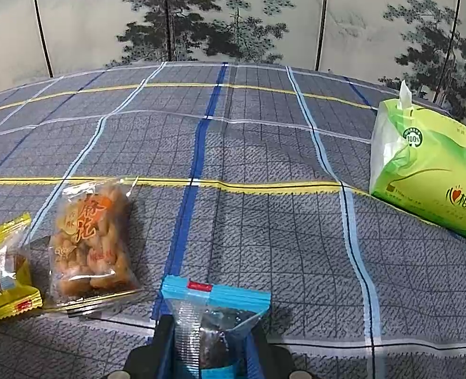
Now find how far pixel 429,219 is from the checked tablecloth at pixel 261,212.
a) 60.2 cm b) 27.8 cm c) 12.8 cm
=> c)
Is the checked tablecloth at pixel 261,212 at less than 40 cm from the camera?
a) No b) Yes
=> b)
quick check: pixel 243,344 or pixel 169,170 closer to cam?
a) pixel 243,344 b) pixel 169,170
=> a)
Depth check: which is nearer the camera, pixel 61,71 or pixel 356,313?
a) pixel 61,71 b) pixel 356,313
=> b)
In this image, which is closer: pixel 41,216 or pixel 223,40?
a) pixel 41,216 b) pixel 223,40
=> a)
